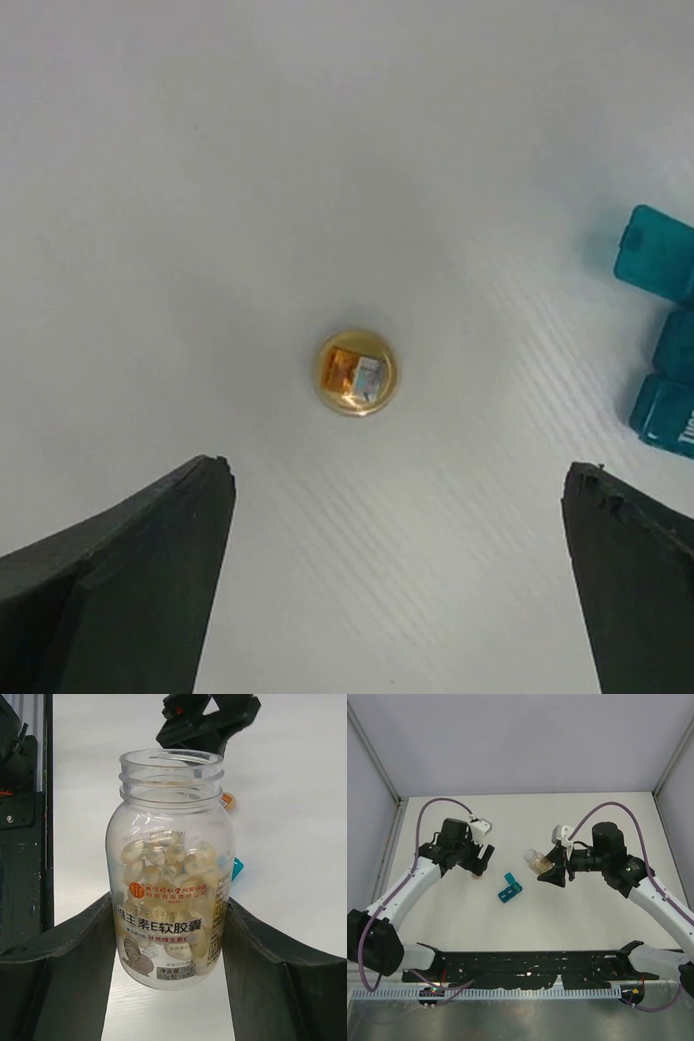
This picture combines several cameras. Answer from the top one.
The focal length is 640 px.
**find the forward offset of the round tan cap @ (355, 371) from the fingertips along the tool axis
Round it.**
0.10 metres

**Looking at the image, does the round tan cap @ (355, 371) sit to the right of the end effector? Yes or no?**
no

